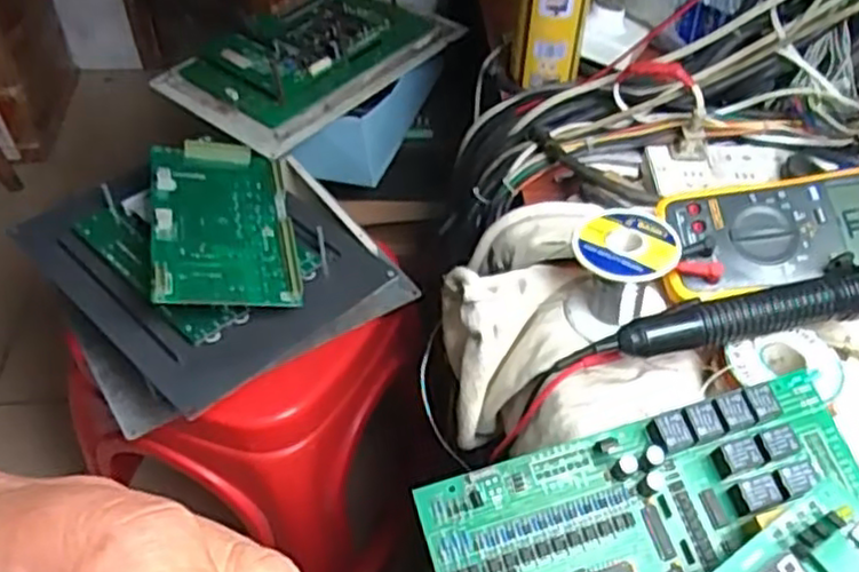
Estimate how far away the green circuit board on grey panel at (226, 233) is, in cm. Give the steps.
Opposite edges: (226, 142), (226, 306)
Physical size: about 14.9 cm
Size in the image = 306 - 142 = 164 px
Focal length: about 770 px
Distance = focal length * physical size / size in the image = 770 * 14.9 / 164 = 70.0 cm
